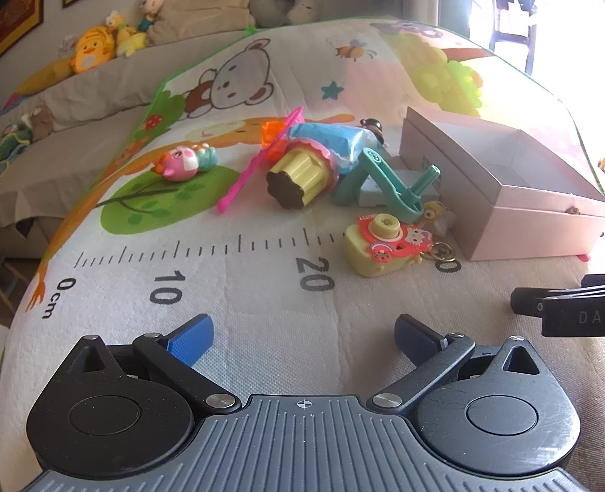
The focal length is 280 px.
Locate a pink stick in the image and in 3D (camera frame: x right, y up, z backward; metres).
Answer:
(260, 159), at (-0.042, 0.090, -0.266)

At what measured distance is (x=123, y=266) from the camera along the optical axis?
0.187 m

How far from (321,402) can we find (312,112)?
522 millimetres

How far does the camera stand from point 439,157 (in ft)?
0.749

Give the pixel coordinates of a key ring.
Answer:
(442, 251)

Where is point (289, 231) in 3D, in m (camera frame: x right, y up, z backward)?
(-0.012, 0.015, -0.220)

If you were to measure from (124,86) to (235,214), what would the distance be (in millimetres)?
1243

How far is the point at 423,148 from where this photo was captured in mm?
260

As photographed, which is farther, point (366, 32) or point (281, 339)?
point (366, 32)

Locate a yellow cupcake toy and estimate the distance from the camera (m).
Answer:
(302, 181), 0.215 m

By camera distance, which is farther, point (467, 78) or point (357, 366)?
point (467, 78)

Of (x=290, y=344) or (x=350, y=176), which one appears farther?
(x=350, y=176)

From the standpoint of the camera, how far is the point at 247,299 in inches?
6.69

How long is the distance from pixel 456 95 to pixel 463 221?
375 mm

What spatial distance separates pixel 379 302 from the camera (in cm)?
16.9

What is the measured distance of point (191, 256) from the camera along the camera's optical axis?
19.8 cm

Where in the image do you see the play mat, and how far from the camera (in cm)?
(235, 340), 14.8 cm

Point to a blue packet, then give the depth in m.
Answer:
[329,139], 0.230 m

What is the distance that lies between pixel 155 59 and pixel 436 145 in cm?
122.1

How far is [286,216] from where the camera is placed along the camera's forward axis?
234mm

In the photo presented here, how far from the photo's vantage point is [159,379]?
2.89 inches

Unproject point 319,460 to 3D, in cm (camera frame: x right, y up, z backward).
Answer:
(0.3, -4.0, -4.3)
